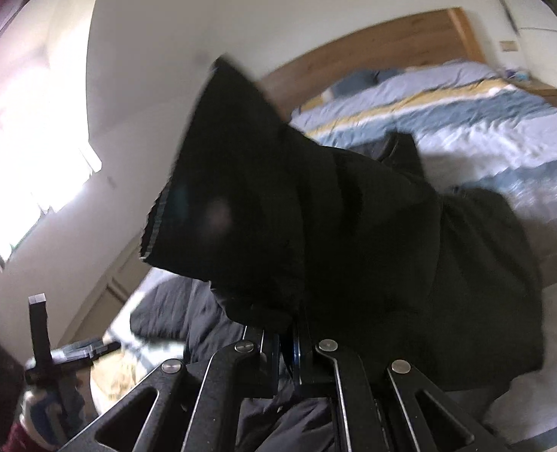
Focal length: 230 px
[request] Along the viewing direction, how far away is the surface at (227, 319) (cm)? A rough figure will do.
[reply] 33 cm
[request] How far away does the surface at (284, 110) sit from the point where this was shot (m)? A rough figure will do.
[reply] 1.71 m
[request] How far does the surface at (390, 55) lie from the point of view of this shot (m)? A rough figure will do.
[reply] 1.13 m
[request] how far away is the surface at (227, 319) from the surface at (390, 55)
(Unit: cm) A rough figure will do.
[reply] 174 cm
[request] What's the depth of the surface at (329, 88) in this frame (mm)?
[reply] 1436 mm
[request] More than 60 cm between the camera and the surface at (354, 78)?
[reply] Yes
